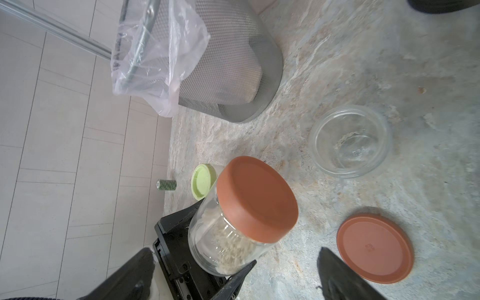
Q: How deep is the open jar seen at (350, 145) relative to the fingertips, in the gripper's pointing direction?
(A) 8 inches (B) 15 inches
A: A
Q: What left-right shift would put the TCP in line with the open jar seen at (350, 145)?
(A) right 8 inches (B) left 8 inches
A: A
